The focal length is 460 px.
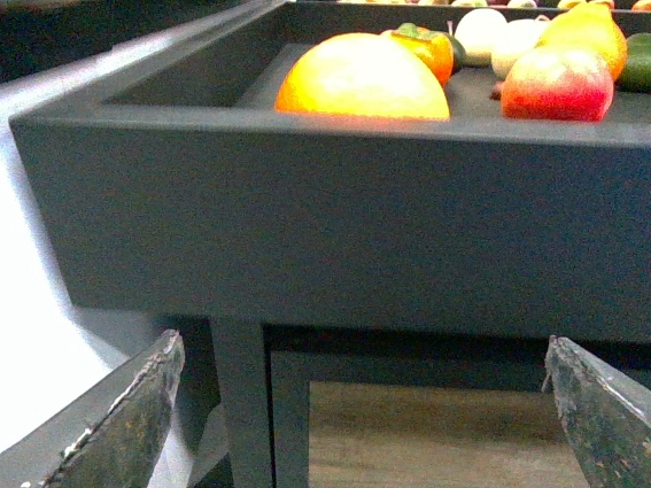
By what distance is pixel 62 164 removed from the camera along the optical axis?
0.570 ft

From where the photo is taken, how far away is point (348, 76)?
22.6 centimetres

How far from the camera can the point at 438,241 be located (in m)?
0.181

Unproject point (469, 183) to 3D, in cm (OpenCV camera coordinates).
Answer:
(5.3, -2.2, 16.9)

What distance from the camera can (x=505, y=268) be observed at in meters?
0.184

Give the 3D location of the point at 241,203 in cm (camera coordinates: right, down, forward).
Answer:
(-3.2, -1.5, 17.7)

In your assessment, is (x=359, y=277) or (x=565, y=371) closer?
(x=565, y=371)

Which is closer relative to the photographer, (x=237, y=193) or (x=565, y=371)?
(x=565, y=371)

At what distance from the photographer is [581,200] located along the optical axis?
0.169 m

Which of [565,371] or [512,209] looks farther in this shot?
[512,209]

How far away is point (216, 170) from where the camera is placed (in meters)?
0.171

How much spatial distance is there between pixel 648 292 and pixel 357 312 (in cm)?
11.9

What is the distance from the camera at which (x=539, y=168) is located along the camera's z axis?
165 mm

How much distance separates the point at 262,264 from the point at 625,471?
14.0 cm

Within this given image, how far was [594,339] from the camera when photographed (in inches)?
7.80

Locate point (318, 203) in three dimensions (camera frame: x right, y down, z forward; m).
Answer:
(-0.003, -0.015, 0.176)

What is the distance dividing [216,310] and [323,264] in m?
0.054

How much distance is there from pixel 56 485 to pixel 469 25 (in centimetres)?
72.5

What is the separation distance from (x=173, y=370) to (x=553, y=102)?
1.081ft

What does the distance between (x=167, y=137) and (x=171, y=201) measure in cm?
2.5

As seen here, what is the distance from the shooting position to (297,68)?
25.0cm
